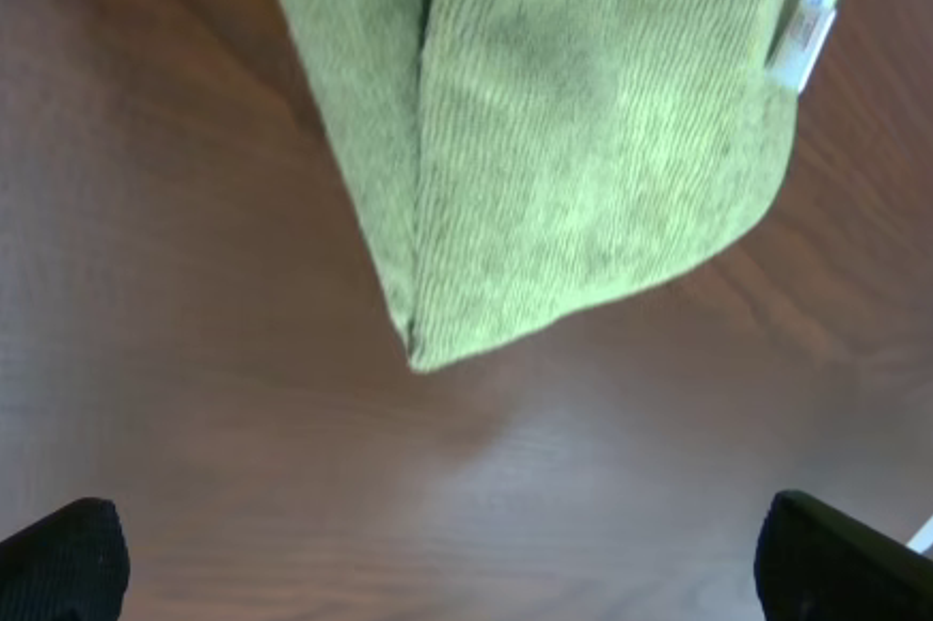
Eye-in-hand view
Operator: How far above or below the gripper's pointing line is the small white tag in the wrist camera image?
A. up 6 cm B. down 6 cm
Robot: A
Operator: Question for the scene: gripper goes 7.3 cm ahead in its facing direction — is the small white tag still beyond it?
A. Yes B. No
Robot: A
Operator: Would the jaws have to travel up or down in the wrist-cam image to be aimed directly at the cloth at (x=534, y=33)?
A. up B. down
Robot: A
Operator: how far forward must the claw go to be level with the cloth
A. 30 cm B. 54 cm C. 9 cm D. 16 cm
Robot: C
